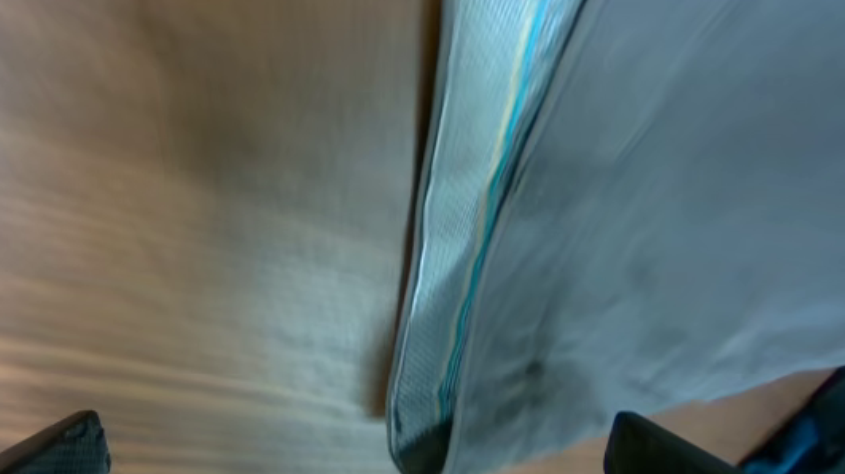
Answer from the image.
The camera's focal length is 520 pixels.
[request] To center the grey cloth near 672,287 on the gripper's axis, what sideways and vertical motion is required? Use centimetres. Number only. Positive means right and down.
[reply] [+13.9, +4.2]
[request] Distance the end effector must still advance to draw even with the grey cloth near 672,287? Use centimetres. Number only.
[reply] 12.8
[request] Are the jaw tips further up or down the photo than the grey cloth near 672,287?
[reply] down
